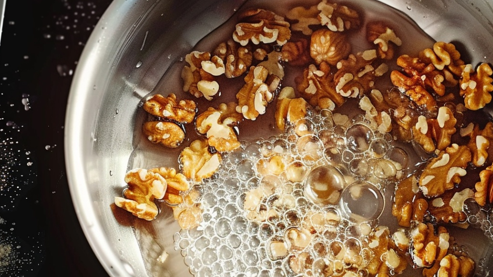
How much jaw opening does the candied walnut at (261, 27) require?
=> 1.7 cm wide.
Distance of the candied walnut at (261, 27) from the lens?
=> Looks like 32.0 cm.
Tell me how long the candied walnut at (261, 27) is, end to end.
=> Approximately 2.8 cm.
